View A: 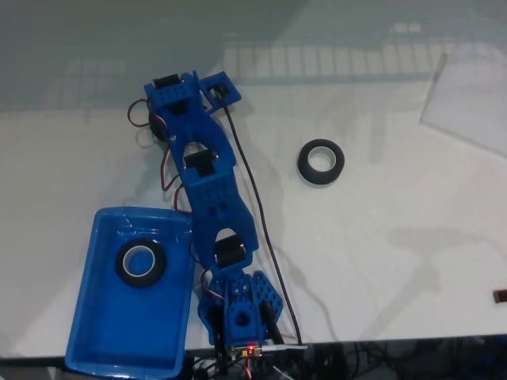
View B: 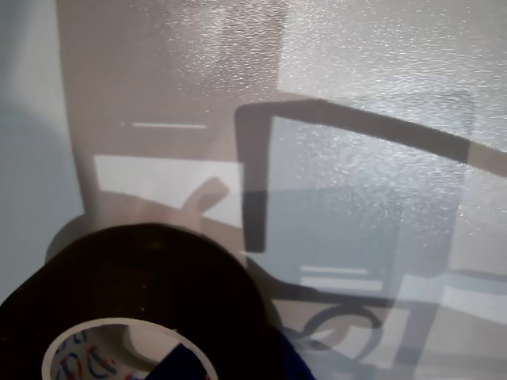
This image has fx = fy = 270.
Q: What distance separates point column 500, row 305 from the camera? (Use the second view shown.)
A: Approximately 5.9 cm.
